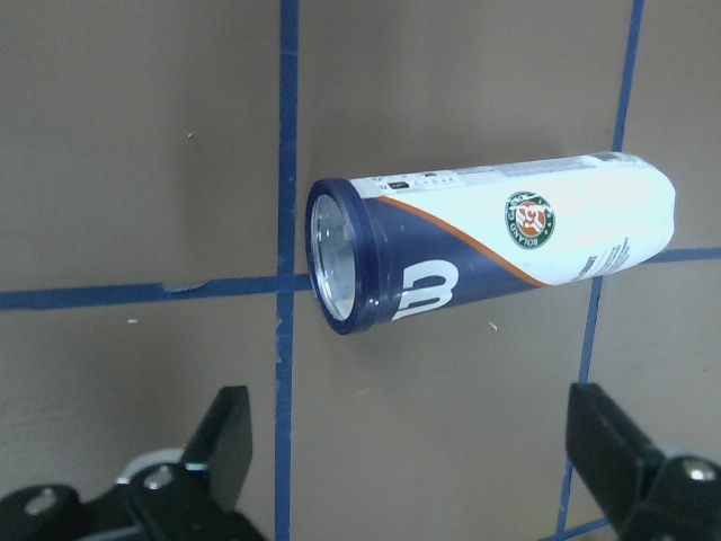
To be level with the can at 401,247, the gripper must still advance 3.3 inches.
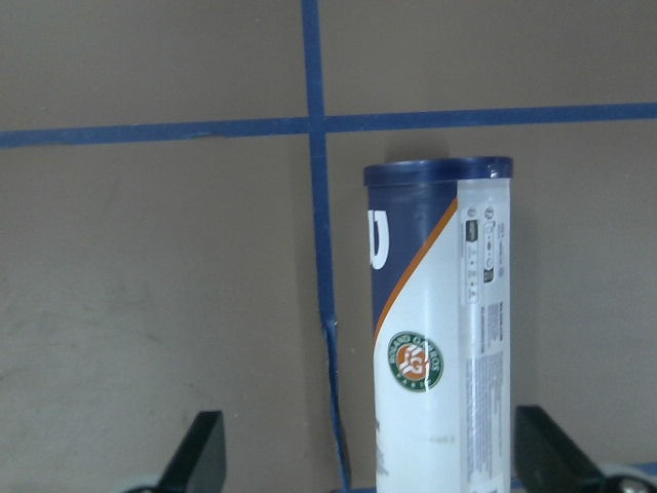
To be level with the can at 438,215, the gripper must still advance 2.8 inches.
